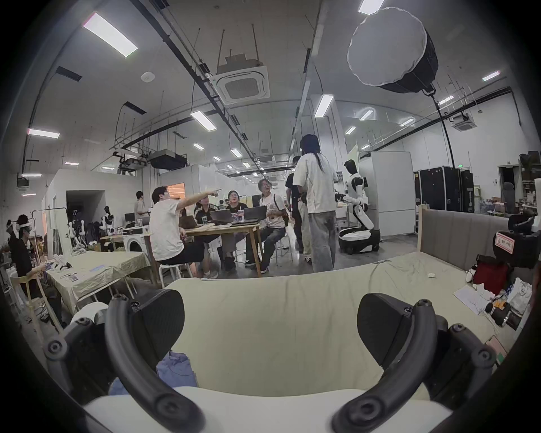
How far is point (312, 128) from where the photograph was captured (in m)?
6.11

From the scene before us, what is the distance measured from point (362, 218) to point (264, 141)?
724.7 cm

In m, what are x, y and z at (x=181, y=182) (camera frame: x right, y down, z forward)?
(-4.056, -1.575, 6.454)

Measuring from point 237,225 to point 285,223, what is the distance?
95.5 centimetres

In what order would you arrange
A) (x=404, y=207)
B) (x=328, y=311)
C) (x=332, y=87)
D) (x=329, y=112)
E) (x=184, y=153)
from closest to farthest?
(x=328, y=311) → (x=404, y=207) → (x=332, y=87) → (x=329, y=112) → (x=184, y=153)

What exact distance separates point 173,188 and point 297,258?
6.67m

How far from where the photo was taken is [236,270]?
2308 millimetres

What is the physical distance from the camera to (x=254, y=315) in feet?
2.13

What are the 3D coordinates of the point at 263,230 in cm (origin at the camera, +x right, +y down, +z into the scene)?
(-11.6, 20.7, 239.8)

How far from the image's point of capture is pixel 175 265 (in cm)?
142.5

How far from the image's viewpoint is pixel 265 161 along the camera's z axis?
843.0 cm

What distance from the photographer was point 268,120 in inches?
253.66

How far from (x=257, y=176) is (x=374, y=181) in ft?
21.32

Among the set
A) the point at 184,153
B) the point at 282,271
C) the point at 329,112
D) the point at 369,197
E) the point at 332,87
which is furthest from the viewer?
the point at 184,153

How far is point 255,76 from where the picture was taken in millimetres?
2106

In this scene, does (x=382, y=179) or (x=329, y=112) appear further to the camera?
(x=329, y=112)

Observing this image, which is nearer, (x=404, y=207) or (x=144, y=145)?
(x=404, y=207)

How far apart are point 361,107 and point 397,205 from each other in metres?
5.52

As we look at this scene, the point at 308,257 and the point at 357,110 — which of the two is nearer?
the point at 308,257

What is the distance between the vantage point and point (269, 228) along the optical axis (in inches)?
93.88

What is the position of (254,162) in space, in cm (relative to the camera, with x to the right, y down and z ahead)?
(-88.3, -286.0, 813.0)

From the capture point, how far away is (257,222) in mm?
1782

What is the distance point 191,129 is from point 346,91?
667.9cm
